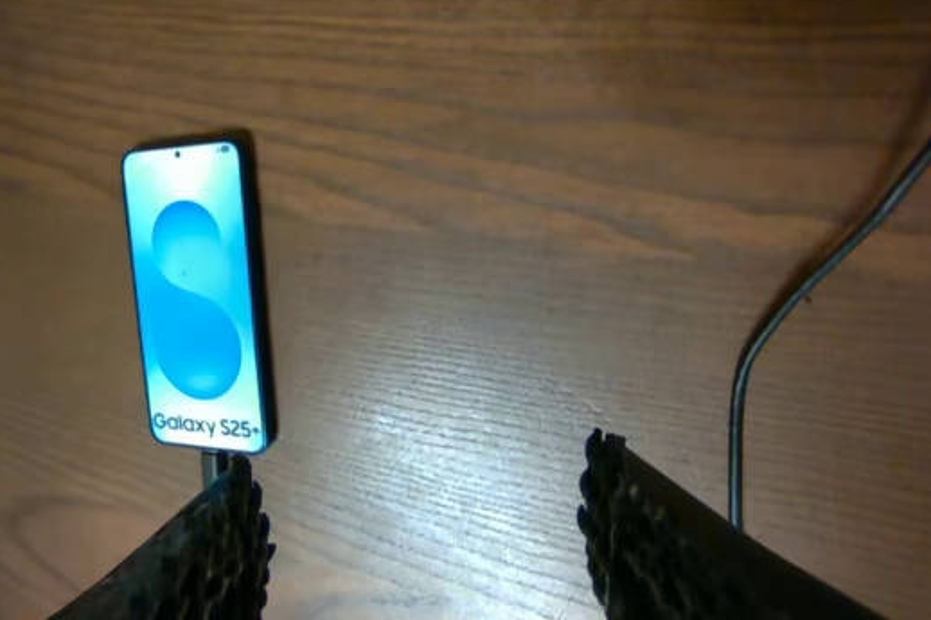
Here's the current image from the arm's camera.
[INFO] the phone at [187, 177] left-right relation to gripper: left
[INFO] the phone at [187, 177] ahead of fingertips along the approach axis (inches): 8.3
